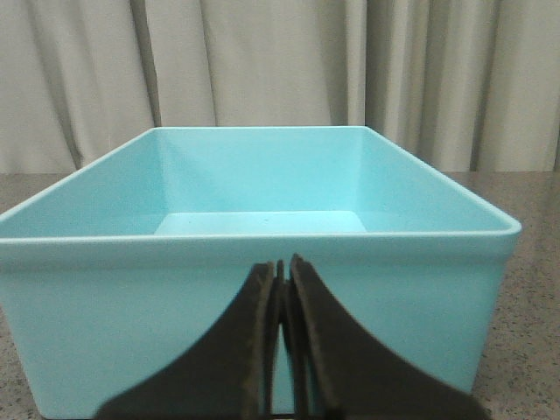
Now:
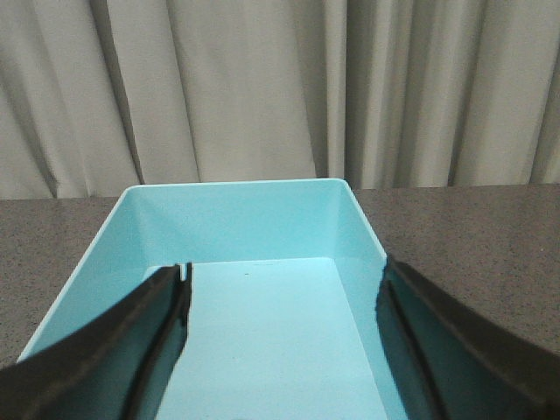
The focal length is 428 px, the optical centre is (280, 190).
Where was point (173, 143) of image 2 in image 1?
[196, 119]
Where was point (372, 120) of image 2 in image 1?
[392, 101]
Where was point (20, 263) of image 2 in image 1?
hidden
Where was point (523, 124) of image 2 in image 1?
[544, 108]
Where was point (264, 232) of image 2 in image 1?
[285, 181]
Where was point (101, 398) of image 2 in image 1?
on the gripper
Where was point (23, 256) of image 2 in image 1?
hidden
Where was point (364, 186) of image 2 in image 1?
hidden
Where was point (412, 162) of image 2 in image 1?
[432, 149]
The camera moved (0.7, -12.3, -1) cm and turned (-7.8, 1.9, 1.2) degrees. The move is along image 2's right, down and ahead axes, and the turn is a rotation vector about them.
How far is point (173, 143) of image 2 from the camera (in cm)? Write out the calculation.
Same point in image 1: (196, 119)
Lens distortion: small
Without the rotation = (196, 119) rotated by (7.8, -1.9, -1.2) degrees = (176, 59)
Parallax in y = 59 - 143 = -84 px
Pixels from centre = 59 - 190 = -131 px
Depth = (focal length * move down - pixels from centre * move ahead) / parallax = (428 * (-12.3) - (-131) * (-1)) / (-84) = (-5264.4 - 131) / (-84) = -5395.4 / (-84) = 64.2 cm
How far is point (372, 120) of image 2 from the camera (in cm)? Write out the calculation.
Same point in image 1: (392, 101)
Lens distortion: small
Without the rotation = (392, 101) rotated by (7.8, -1.9, -1.2) degrees = (378, 37)
Parallax in y = 37 - 120 = -83 px
Pixels from centre = 37 - 190 = -153 px
Depth = (focal length * move down - pixels from centre * move ahead) / parallax = (428 * (-12.3) - (-153) * (-1)) / (-83) = (-5264.4 - 153) / (-83) = -5417.4 / (-83) = 65.3 cm
